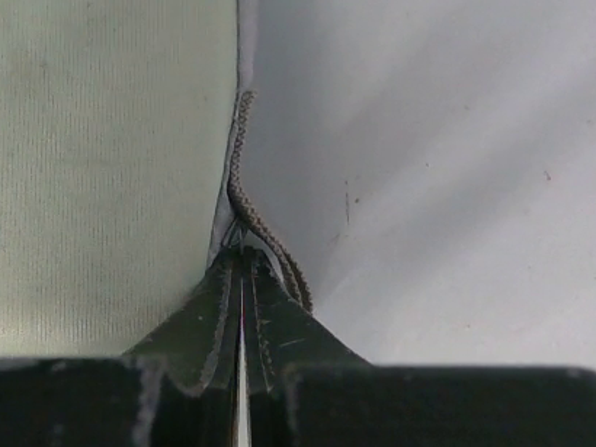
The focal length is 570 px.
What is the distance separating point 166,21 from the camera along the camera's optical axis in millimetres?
114

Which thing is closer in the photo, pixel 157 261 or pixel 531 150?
pixel 157 261

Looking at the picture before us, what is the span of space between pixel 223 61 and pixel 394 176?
0.216 ft

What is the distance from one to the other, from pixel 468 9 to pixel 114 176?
0.110m

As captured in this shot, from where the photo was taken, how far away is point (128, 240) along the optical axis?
120 millimetres

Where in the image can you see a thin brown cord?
[239, 186]

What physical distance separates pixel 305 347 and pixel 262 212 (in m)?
0.083

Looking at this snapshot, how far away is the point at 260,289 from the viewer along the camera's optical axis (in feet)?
0.363

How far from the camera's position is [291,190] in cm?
16.4

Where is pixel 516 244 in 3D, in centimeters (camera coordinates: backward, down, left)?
(-17.5, 0.6, -6.4)

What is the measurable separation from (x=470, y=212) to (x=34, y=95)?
12.2cm

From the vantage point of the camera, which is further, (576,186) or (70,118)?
(576,186)

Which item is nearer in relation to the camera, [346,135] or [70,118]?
[70,118]

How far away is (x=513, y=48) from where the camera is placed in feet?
0.544

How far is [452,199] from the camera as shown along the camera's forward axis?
6.71 inches

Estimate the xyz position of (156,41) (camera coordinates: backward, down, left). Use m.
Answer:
(-0.114, -0.038, 0.030)

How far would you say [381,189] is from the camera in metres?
0.167

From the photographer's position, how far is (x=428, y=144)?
167 mm
